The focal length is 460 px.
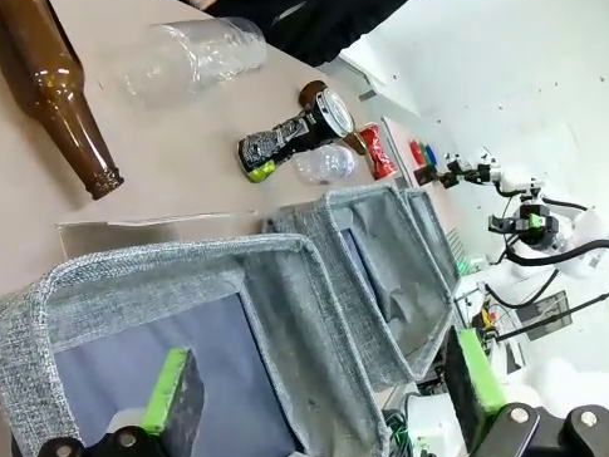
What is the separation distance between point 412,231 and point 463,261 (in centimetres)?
211.7

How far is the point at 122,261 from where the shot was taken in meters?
0.225

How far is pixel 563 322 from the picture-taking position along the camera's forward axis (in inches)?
120.36

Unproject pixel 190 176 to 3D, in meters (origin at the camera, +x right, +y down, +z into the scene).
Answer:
(-0.109, -0.050, 0.423)

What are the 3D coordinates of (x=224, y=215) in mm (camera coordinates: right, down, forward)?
(-80, -13, 448)

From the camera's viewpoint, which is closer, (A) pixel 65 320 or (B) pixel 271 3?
(A) pixel 65 320

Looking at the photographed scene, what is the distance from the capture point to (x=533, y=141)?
302.9cm

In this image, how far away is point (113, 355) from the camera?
0.897 feet

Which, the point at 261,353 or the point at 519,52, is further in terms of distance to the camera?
the point at 519,52

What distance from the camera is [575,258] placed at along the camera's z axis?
868 mm

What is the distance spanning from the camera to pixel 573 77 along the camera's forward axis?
282.9 cm

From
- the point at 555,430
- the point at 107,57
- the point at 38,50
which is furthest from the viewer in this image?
the point at 107,57

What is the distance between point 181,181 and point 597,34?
138.88 inches

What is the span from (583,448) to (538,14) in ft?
12.009

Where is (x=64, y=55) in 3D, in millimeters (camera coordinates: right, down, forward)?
(-162, -117, 263)

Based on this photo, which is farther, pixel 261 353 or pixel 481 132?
pixel 481 132

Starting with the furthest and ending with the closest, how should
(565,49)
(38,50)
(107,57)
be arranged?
(565,49)
(107,57)
(38,50)

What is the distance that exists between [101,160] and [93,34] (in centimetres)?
16.9

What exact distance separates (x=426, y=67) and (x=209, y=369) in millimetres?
3383

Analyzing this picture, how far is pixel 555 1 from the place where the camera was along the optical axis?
2.781 m

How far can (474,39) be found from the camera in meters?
3.095

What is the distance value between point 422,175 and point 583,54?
6.521 feet

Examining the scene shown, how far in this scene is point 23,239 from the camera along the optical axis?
0.248 meters
